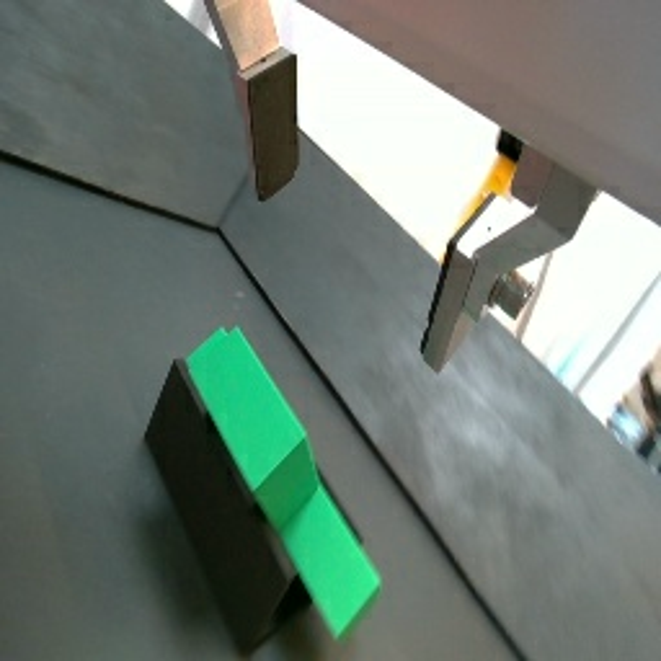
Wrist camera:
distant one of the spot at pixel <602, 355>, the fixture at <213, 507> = spot at pixel <602, 355>
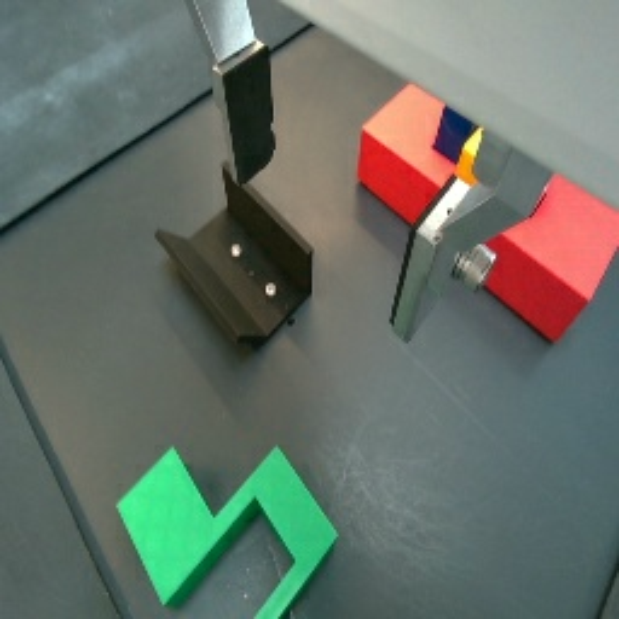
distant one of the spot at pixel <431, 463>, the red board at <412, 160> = red board at <412, 160>
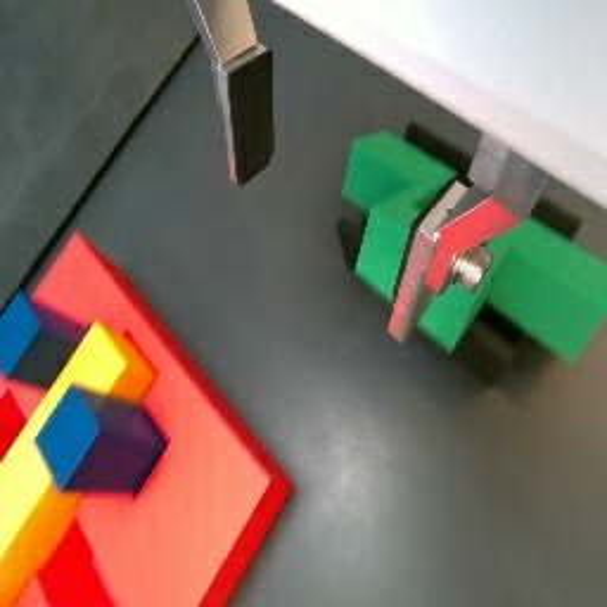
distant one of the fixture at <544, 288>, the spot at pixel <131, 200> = spot at pixel <131, 200>
